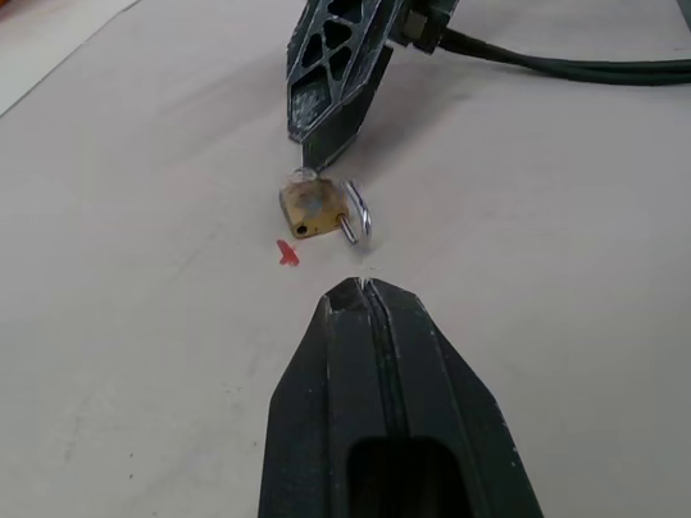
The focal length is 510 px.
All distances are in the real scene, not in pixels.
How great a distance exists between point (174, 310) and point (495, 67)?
0.190 meters

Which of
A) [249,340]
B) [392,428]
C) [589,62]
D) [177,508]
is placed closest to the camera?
[392,428]

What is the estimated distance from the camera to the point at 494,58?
0.249 m

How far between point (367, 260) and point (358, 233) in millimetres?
14

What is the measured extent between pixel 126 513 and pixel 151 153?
0.169m

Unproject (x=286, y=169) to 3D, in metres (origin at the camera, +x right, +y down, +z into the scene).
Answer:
(-0.026, -0.039, 0.219)

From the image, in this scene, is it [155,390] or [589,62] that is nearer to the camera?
[155,390]

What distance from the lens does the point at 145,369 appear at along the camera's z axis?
0.520ft

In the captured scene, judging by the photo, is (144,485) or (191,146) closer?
(144,485)

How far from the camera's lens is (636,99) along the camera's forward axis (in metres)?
0.226

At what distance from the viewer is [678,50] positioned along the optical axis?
25.0 centimetres

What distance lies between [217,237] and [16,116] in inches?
7.37

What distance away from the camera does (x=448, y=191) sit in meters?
0.197

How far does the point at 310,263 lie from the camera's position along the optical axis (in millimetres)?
183

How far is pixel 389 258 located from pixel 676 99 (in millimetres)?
152

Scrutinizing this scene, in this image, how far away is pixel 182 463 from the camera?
13.7 centimetres

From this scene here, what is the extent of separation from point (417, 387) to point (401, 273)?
110 millimetres

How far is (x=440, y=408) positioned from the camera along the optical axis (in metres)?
0.063

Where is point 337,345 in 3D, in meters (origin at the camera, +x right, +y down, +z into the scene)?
(-0.001, 0.012, 0.071)

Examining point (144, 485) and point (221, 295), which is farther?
point (221, 295)

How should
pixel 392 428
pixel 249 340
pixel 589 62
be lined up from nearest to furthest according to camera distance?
pixel 392 428 → pixel 249 340 → pixel 589 62

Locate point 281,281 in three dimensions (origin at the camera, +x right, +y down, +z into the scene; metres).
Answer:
(-0.023, 0.008, 0.179)

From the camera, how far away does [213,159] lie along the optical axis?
23.2cm
